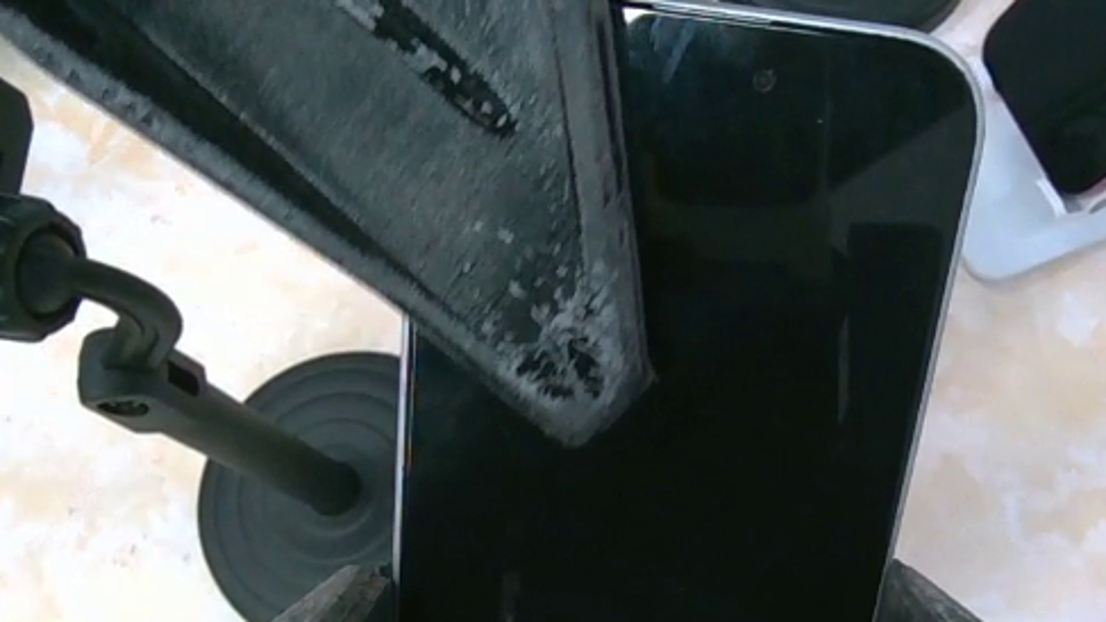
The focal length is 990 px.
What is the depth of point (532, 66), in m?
0.105
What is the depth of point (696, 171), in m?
0.121
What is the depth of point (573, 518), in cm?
13.5
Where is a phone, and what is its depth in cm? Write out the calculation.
Location: (641, 573)
Opposite edges: (403, 420), (894, 526)
Span in pixels = sqrt((894 - 403)^2 + (526 - 420)^2) = 502 px
True span ≈ 6.8 cm
Distance from the camera = focal length * true span / span in pixels = 990 * 6.8 / 502 = 13.4 cm
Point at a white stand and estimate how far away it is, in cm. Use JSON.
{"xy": [1029, 228], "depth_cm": 36.7}
